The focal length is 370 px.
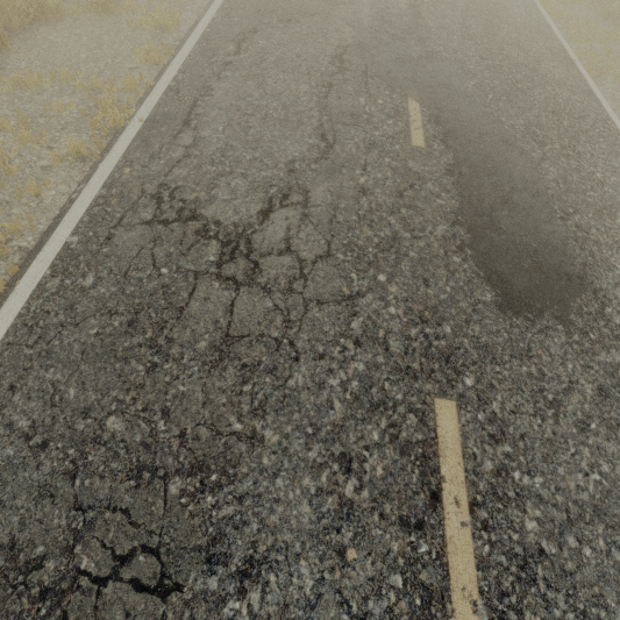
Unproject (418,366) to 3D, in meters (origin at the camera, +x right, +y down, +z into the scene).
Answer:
(0.91, 0.47, 3.12)

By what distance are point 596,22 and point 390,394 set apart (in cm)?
1212

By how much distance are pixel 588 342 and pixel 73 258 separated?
15.9ft

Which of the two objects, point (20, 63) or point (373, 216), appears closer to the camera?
point (373, 216)

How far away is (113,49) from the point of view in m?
5.89

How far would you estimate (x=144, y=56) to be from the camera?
5.85 metres

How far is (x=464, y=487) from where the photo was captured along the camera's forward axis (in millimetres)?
2649

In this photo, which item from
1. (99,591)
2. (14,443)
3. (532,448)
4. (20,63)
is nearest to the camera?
(99,591)

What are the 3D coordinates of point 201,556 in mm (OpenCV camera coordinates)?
(-652, 1487, 2284)

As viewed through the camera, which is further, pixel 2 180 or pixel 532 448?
pixel 2 180

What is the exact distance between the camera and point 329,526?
7.99ft

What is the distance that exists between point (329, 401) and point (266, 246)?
1.67 meters

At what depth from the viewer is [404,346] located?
3.22 meters

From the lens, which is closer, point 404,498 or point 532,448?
point 404,498

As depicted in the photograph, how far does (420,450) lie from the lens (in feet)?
9.03

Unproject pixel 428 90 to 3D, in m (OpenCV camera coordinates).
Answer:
(1.87, -3.47, 5.78)

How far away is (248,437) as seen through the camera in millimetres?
2677

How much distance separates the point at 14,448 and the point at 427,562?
2.81 m

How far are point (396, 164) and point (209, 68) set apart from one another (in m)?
3.31

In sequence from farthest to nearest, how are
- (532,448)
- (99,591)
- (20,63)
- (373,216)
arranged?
(20,63) > (373,216) > (532,448) > (99,591)

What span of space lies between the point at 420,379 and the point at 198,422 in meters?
1.76

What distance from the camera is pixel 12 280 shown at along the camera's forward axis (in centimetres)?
333

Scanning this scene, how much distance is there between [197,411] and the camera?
2.75m
